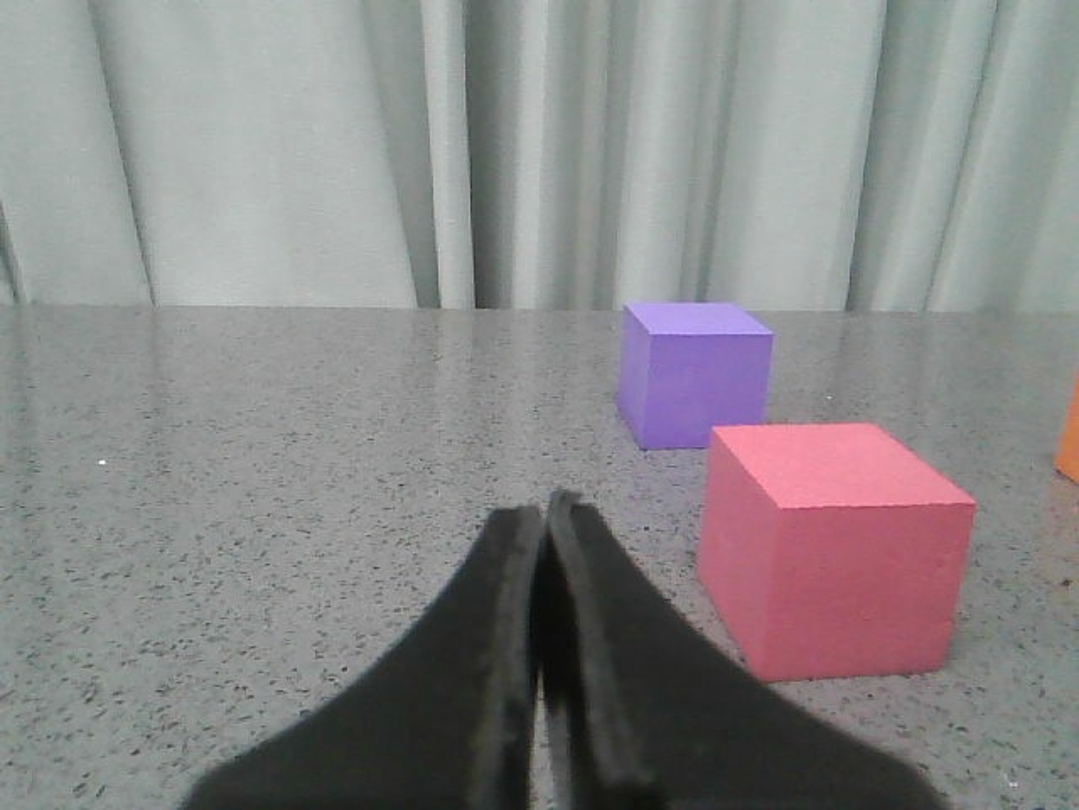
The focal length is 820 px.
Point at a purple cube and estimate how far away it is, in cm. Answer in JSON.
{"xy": [692, 373], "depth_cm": 39.6}
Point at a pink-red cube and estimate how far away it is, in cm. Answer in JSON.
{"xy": [835, 544], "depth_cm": 23.7}
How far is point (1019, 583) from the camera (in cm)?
30.6
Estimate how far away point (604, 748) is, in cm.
6.5
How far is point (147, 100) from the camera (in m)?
0.59
